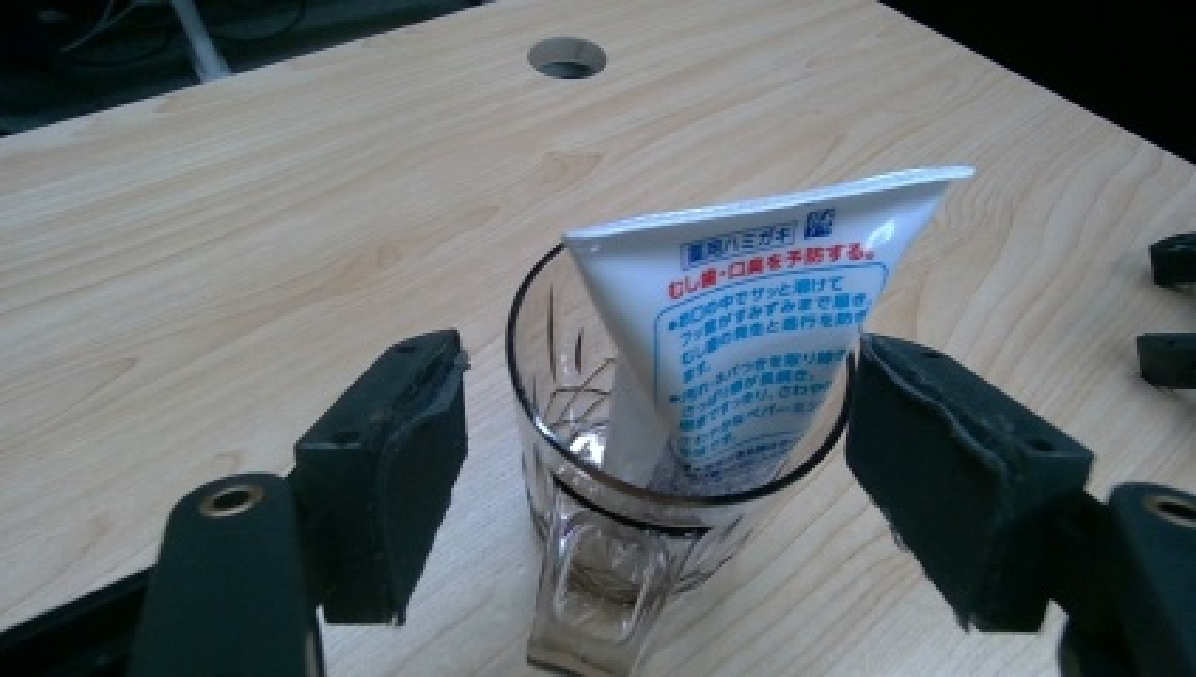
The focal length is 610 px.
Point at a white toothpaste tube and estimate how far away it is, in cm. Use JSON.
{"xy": [737, 289], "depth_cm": 9.2}
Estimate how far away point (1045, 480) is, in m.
0.064
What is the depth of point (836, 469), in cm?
22.9
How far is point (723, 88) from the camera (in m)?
0.372
